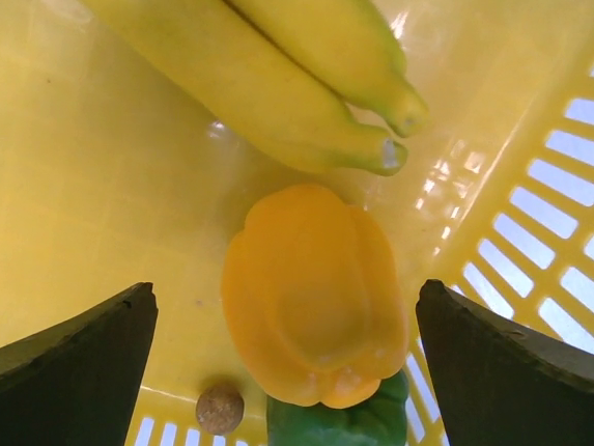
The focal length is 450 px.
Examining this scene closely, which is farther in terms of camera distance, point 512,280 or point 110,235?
point 110,235

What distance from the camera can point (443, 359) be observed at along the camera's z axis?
0.122 meters

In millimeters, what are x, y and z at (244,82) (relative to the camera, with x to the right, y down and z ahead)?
(-20, -50, 160)

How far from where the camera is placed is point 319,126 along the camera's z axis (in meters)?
0.155

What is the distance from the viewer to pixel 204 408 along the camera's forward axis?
245 mm

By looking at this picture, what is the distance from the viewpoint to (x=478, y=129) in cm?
20.9

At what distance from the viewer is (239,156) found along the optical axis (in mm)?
210

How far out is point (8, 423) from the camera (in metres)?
0.069

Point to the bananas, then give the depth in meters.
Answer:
(263, 56), 0.159 meters

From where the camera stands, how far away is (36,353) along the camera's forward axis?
8.3 cm

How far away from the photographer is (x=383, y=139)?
5.39 inches

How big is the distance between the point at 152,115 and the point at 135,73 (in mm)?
19

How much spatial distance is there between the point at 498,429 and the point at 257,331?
3.76 inches

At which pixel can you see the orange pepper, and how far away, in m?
[311, 296], 0.163 m

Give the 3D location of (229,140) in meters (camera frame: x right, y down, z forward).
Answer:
(-0.032, -0.038, 0.206)

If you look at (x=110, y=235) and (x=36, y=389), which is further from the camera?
(x=110, y=235)

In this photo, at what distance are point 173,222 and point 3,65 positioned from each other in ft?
0.320

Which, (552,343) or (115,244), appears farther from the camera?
(115,244)
